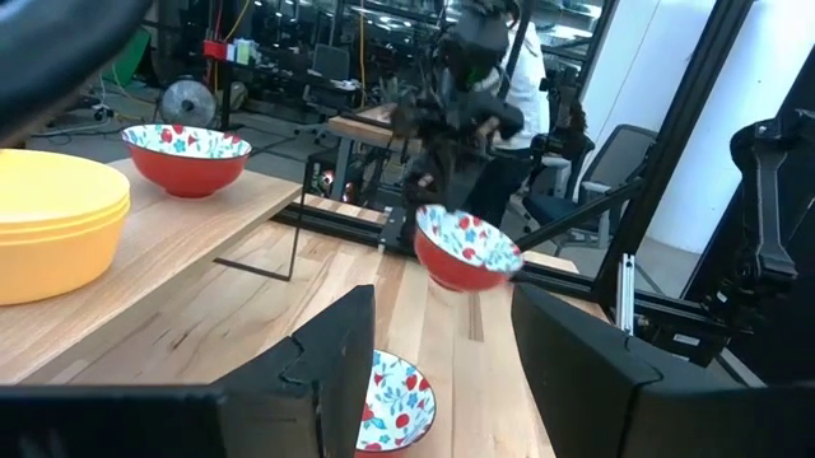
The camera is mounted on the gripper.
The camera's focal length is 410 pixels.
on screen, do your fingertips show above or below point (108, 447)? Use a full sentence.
The fingertips appear above point (108, 447) in the image.
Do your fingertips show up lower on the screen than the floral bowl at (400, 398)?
No.
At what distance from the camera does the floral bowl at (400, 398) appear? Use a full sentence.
The camera depth at the floral bowl at (400, 398) is 39.6 centimetres.
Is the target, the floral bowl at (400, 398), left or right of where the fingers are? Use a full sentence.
For alignment with the floral bowl at (400, 398), the direction of travel is left.
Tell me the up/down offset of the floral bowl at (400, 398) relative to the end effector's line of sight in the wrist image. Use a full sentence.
Seen from the wrist camera, the floral bowl at (400, 398) sits off the gripper axis vertically, at 22.9 centimetres down.
